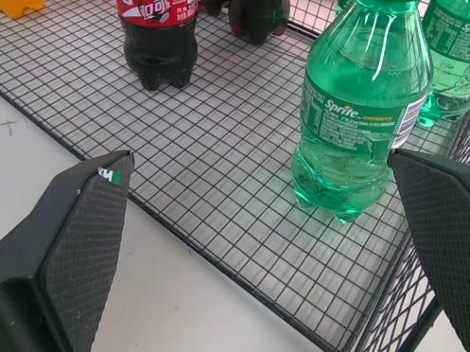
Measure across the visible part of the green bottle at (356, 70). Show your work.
Physical size ≈ 5.9 cm
Opposite edges: (309, 50), (423, 100)
Size in pixels = √((423 − 309)² + (100 − 50)²) = 124 px
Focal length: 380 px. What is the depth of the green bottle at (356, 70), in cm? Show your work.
Distance from the camera = focal length × physical size ÷ size in pixels = 380 × 5.9 ÷ 124 = 18.1 cm
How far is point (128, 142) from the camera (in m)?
0.28
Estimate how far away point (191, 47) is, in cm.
30.5
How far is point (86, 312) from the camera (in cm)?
6.9
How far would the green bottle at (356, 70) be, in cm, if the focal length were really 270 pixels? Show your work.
Distance from the camera = focal length × physical size ÷ size in pixels = 270 × 5.9 ÷ 124 = 12.8 cm
